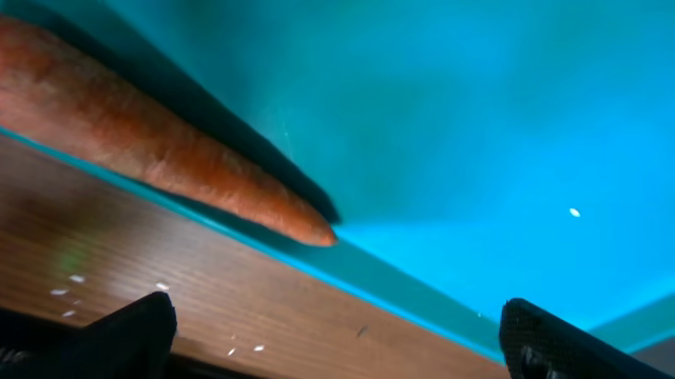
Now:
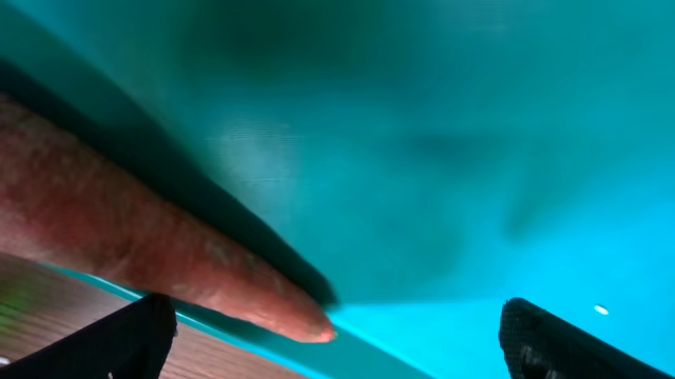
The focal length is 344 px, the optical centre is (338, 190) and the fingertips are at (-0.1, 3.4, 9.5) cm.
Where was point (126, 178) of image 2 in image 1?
[155, 103]
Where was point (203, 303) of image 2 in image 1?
[224, 205]
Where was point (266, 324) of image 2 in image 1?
[276, 225]
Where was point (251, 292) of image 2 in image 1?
[261, 194]
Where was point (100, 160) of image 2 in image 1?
[135, 89]
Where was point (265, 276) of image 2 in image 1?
[272, 183]
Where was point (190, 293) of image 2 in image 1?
[213, 193]
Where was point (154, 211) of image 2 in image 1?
[179, 127]
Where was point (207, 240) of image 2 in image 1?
[223, 152]
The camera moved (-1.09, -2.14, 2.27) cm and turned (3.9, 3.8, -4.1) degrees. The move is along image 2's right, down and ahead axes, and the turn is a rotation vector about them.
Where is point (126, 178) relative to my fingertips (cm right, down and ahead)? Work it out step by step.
Same point in image 1: (155, 103)
Lens distortion: small
With the camera's turn undone = (155, 103) rotated by (-3.9, -3.8, 4.1) degrees = (134, 111)
Disparity in y = 111 - 178 = -67 px
Pixels from centre = 111 - 190 = -79 px
Depth = (focal length × move down - pixels from centre × move ahead) / disparity = (344 × (-2.14) - (-79) × 2.27) / (-67) = (-736.16 - (-179.33)) / (-67) = -556.83 / (-67) = 8.3 cm
Right of the camera = (x - centre x) × depth / focal length = (126 - 338) × 8.3 / 344 = -5.1 cm
Down from the camera = (y - centre y) × depth / focal length = (178 - 190) × 8.3 / 344 = -0.3 cm
From the fingertips = (right, down, depth) - fingertips = (-5.1, -0.3, 8.3) - (-0.1, 3.4, 9.5) = (-5.0, -3.7, -1.2) cm
If I closed now, would that point be between the fingertips? no
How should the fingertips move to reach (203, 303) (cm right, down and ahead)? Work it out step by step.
Same point in image 1: (224, 205)
Lens distortion: small
With the camera's turn undone = (224, 205) rotated by (-3.9, -3.8, 4.1) degrees = (196, 220)
Disparity in y = 220 - 303 = -83 px
Pixels from centre = 220 - 190 = 30 px
Depth = (focal length × move down - pixels from centre × move ahead) / disparity = (344 × (-2.14) - 30 × 2.27) / (-83) = (-736.16 - 68.1) / (-83) = -804.26 / (-83) = 9.7 cm
Right of the camera = (x - centre x) × depth / focal length = (203 - 338) × 9.7 / 344 = -3.8 cm
Down from the camera = (y - centre y) × depth / focal length = (303 - 190) × 9.7 / 344 = 3.2 cm
From the fingertips = (right, down, depth) - fingertips = (-3.8, 3.2, 9.7) - (-0.1, 3.4, 9.5) = (-3.7, -0.2, 0.2) cm
If I closed now, would that point be between the fingertips? maybe
